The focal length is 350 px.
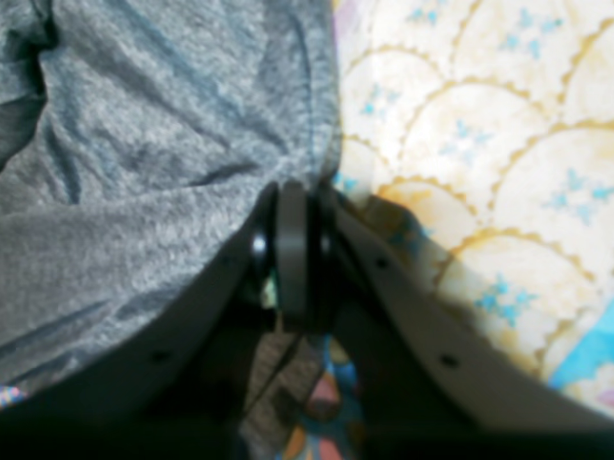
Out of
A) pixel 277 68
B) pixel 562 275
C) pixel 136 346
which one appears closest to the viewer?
pixel 136 346

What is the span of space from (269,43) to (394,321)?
0.111 metres

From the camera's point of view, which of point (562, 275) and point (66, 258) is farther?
point (66, 258)

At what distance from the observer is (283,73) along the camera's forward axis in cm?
12.5

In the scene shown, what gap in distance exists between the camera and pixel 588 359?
8.8cm

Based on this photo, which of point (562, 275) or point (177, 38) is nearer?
point (562, 275)

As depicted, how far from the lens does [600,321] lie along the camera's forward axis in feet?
0.286

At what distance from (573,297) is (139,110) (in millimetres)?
173

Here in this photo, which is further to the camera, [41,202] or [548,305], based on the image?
[41,202]

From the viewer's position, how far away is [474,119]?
10.2cm

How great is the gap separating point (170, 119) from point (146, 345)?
0.115 metres

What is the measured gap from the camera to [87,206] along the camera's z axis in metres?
0.170

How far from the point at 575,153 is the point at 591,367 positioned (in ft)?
0.178

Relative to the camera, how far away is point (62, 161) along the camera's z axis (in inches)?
7.26

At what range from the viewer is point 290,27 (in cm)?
12.4

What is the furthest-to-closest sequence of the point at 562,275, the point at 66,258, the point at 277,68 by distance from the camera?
the point at 66,258 > the point at 277,68 > the point at 562,275

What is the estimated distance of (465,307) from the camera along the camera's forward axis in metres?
0.104

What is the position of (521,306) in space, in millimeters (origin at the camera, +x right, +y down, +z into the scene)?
(59, 21, 96)

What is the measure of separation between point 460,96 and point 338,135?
0.126 ft

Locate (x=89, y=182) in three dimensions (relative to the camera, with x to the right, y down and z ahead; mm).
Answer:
(-109, -24, 175)

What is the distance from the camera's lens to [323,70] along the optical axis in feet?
0.393

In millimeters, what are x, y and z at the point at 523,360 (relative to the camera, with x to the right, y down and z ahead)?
(59, 36, 96)

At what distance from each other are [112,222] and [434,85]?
146mm
